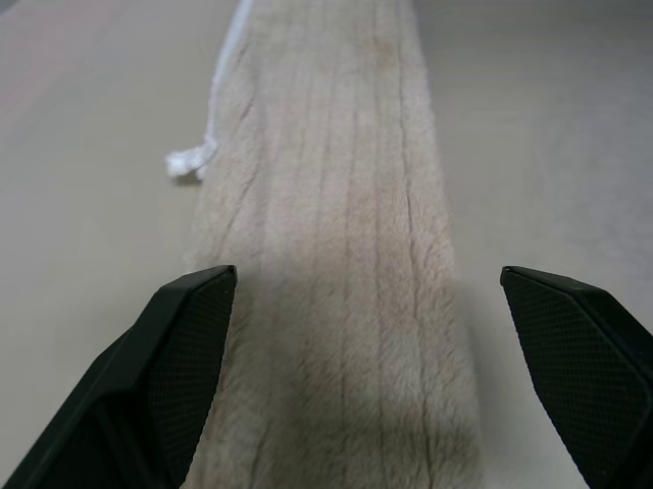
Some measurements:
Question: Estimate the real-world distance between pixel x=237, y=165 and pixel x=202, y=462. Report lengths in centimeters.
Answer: 8.4 cm.

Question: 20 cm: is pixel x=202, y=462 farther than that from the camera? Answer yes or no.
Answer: No.

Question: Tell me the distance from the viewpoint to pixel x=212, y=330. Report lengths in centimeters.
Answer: 8.2 cm.

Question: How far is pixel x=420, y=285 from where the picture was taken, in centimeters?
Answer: 10.6 cm.

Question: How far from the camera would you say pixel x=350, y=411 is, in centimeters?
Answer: 9.1 cm.

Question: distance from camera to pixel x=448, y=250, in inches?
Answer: 4.5 in.

